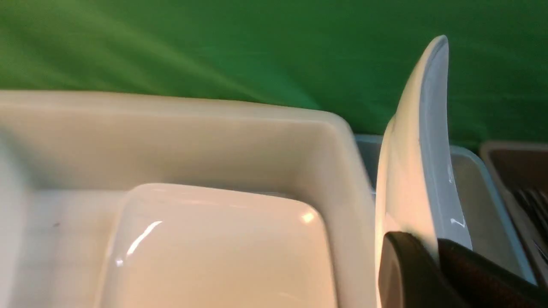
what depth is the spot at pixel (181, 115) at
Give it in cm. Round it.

40 cm

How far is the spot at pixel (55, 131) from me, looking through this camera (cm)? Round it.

38 cm

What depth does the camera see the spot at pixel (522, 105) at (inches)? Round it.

21 in

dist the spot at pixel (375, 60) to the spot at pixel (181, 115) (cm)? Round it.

21 cm

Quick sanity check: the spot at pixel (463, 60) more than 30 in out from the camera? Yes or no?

no

